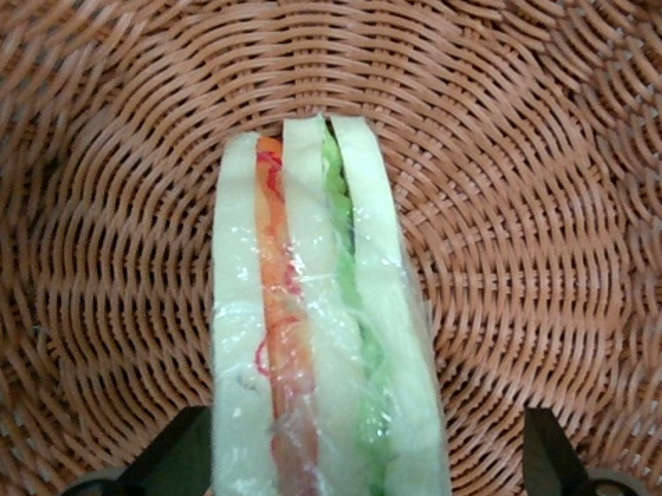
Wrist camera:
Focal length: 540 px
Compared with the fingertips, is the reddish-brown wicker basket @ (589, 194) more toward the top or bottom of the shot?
top
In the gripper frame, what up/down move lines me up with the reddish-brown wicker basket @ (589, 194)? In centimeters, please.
6.9 centimeters up
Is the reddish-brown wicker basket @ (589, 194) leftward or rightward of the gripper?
right
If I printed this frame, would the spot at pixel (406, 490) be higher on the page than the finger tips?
no
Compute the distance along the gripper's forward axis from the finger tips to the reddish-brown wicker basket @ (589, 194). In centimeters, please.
4.0 centimeters
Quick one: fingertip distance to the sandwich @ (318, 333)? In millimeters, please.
54 millimeters
